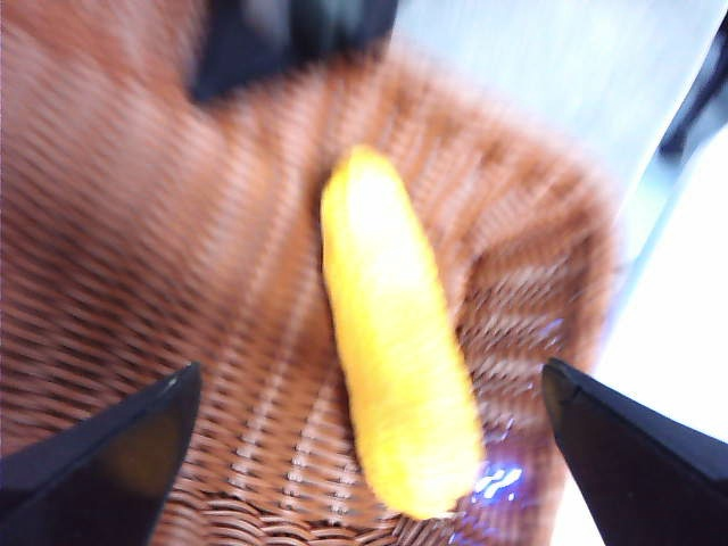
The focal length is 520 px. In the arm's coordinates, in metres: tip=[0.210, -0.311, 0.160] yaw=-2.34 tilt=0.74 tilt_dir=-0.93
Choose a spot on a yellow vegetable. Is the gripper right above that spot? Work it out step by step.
Yellow vegetable: pixel (405, 466)
Going straight down, the gripper lands at: (336, 423)
Gap right in the image ≈ 0.027 m
Gap up in the image ≈ -0.020 m
Image right, in the arm's axes = (cos(yaw), sin(yaw)) = (cos(-2.34), sin(-2.34)) = (-0.696, -0.718)
Image up, in the arm's axes = (-sin(yaw), cos(yaw)) = (0.718, -0.696)
Move = gap right · image right + gap up · image up = 0.027 · (-0.696, -0.718) + (-0.020) · (0.718, -0.696) = (-0.033, -0.005) m
Goal = tip + move = (0.210, -0.311) + (-0.033, -0.005) = (0.177, -0.316) m
Distance to move = √((-0.033)² + (-0.005)²) = 0.033 m
Lined up (within 0.02 m)? 0.033 ≥ 0.02, so no
